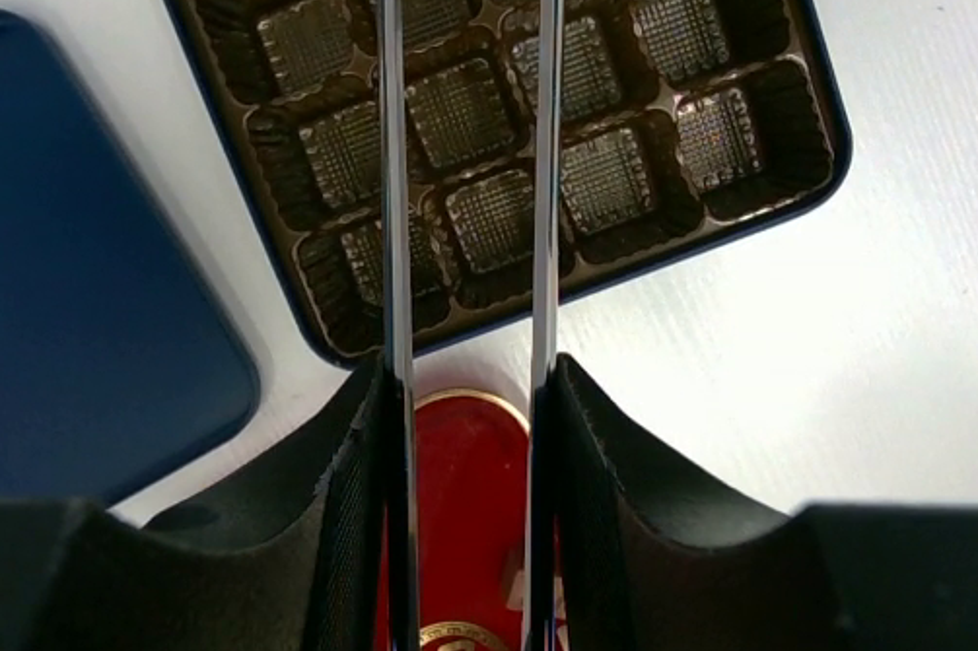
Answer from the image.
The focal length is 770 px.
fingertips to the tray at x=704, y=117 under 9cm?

no

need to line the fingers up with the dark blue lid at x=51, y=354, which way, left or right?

left

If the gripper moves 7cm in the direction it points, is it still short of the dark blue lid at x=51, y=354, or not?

yes

